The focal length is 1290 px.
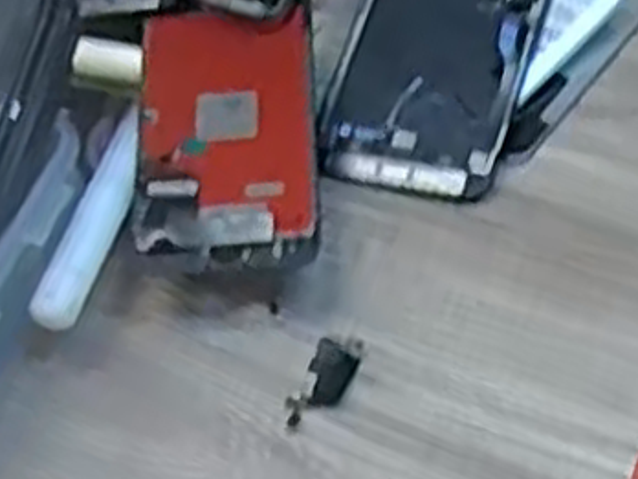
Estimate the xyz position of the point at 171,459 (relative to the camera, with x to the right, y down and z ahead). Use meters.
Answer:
(-0.048, 0.073, 0.431)

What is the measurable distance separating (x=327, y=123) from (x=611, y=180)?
11.3 centimetres

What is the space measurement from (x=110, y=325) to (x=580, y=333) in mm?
165

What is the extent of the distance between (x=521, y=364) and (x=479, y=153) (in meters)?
0.091

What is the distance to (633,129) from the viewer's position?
0.503 metres

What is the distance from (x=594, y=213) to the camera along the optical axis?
47.6cm

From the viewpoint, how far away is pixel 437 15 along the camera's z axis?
0.534m

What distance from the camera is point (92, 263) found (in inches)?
17.67

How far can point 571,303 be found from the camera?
1.488 ft

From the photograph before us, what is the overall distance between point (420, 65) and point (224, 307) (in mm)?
132

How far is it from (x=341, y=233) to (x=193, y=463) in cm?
10.5

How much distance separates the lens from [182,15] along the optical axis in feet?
1.668

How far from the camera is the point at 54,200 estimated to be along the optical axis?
44.6 centimetres

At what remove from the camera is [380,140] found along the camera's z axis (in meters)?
0.501

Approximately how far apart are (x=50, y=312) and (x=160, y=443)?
0.055 m

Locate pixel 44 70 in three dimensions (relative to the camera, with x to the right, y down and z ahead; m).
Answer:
(-0.089, -0.055, 0.442)

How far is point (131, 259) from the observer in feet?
1.571

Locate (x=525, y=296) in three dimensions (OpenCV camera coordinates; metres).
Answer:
(0.074, 0.020, 0.458)
